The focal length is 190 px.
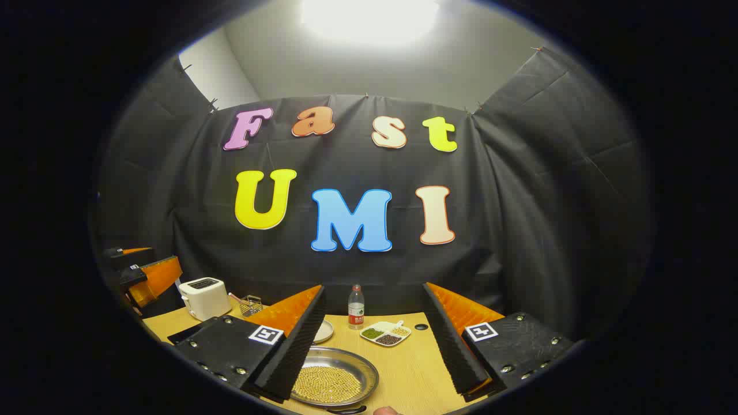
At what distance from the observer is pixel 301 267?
756 mm

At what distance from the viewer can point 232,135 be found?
804mm

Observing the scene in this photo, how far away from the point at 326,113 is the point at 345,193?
0.57 metres

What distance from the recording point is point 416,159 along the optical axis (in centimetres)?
87.4

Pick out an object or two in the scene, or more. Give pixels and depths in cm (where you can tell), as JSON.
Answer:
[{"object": "pot", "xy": [335, 377]}, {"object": "divided dish", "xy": [384, 334], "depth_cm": 54.0}, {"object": "bottle", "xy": [356, 306], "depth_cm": 61.0}, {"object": "toaster", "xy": [204, 298]}]

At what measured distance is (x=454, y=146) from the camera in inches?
35.12

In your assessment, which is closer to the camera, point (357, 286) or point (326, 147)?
point (357, 286)

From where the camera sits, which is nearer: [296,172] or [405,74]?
[296,172]

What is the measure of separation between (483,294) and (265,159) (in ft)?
4.46

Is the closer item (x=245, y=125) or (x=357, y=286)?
(x=357, y=286)

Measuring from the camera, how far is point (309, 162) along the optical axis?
835 millimetres

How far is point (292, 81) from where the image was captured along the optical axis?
5.498ft

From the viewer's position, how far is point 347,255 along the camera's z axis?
0.78 meters

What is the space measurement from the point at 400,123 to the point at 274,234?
36.59 inches

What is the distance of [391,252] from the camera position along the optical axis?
0.79m

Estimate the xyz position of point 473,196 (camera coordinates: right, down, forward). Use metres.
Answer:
(0.525, -0.090, 0.830)

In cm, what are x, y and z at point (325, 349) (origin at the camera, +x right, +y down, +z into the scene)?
(-13.8, 48.3, 40.8)

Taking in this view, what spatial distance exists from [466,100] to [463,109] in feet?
5.00
